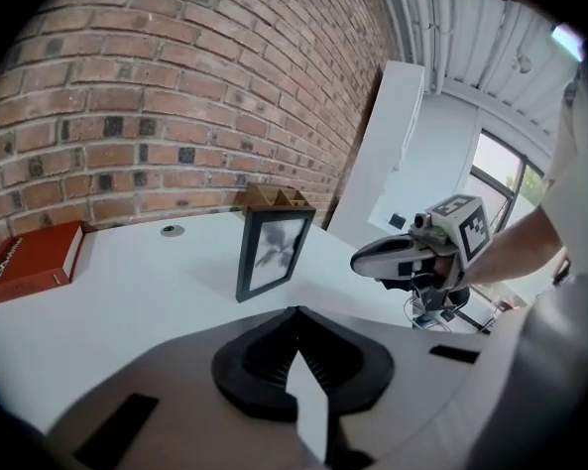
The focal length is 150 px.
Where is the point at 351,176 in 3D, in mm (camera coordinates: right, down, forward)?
(388, -390, 933)

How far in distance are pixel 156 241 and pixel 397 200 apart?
2249mm

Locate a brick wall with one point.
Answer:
[172, 93]

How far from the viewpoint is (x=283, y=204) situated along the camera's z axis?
489 mm

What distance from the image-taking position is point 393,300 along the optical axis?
1.070 ft

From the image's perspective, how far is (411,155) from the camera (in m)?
1.47

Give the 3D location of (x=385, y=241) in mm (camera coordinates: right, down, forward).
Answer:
(139, 10, 208)

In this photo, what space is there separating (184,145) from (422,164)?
7.544 feet

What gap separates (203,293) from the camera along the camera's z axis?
21.0 centimetres

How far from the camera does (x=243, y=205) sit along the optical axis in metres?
0.52

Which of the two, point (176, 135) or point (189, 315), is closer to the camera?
point (189, 315)

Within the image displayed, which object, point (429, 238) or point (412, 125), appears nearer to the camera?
point (429, 238)

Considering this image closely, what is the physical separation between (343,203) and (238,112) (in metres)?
0.86

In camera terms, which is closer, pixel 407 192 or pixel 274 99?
pixel 274 99

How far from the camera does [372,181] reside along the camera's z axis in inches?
33.62

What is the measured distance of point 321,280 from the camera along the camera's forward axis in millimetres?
328

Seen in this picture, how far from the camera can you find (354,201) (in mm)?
951

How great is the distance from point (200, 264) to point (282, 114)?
20.37 inches
